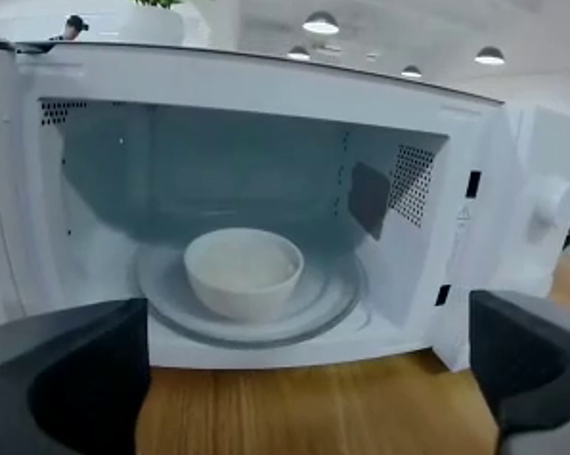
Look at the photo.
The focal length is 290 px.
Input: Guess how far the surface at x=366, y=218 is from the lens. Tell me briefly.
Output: The scene depth at the surface at x=366, y=218 is 0.336 meters.
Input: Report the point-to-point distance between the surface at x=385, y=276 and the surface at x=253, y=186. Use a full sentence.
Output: As the crow flies, the surface at x=385, y=276 to the surface at x=253, y=186 is 0.246 meters.
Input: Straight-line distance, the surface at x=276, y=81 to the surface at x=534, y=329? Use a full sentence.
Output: As the crow flies, the surface at x=276, y=81 to the surface at x=534, y=329 is 0.163 meters.
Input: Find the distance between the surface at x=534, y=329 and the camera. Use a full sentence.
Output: From the viewpoint of this photo, the surface at x=534, y=329 is 0.068 meters away.
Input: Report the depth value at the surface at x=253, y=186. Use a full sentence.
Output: The distance between the lens and the surface at x=253, y=186 is 0.443 meters.
